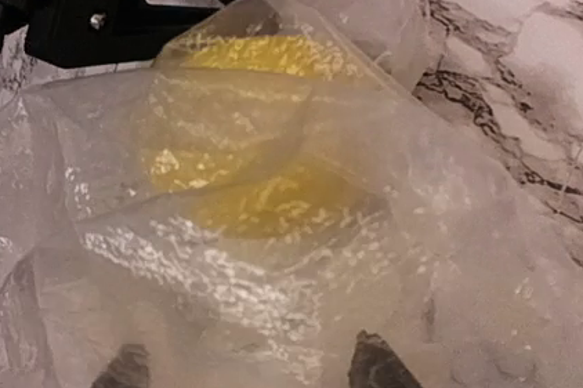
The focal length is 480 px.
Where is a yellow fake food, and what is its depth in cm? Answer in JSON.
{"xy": [225, 142], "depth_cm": 17.4}
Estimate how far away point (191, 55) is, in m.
0.18
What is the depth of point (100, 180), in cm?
18.6
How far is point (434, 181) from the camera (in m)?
0.15
